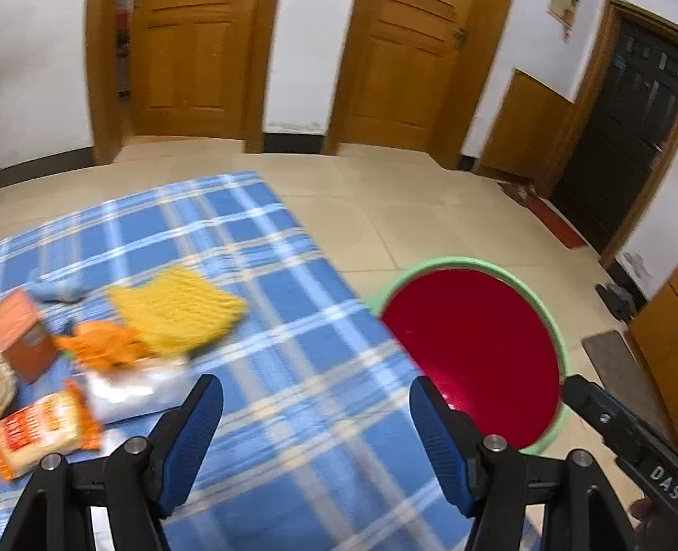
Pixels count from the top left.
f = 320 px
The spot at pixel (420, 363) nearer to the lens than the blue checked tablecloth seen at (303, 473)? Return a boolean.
False
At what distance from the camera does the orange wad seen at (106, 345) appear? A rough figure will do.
14 centimetres.
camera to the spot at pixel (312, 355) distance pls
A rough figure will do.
23 centimetres.
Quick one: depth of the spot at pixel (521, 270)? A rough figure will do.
141 centimetres.
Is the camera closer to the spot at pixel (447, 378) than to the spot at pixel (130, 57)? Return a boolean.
True
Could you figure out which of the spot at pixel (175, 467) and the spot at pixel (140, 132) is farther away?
The spot at pixel (140, 132).
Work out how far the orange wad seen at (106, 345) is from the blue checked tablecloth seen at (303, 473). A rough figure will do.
14 centimetres.
